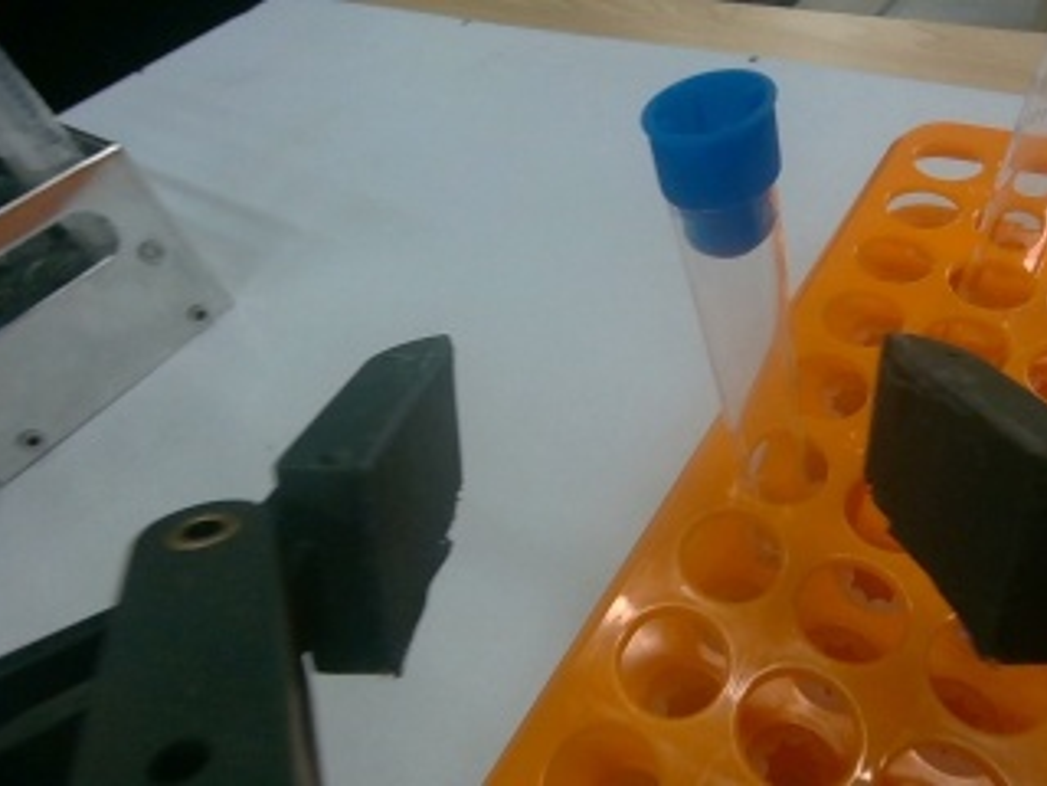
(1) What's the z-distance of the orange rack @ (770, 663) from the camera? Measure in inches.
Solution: Roughly 5 inches.
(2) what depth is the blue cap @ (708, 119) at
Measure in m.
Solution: Approximately 0.09 metres.
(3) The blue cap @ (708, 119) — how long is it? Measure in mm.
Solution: It measures roughly 23 millimetres.
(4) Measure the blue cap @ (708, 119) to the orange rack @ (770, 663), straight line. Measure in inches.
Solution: It's about 3 inches.
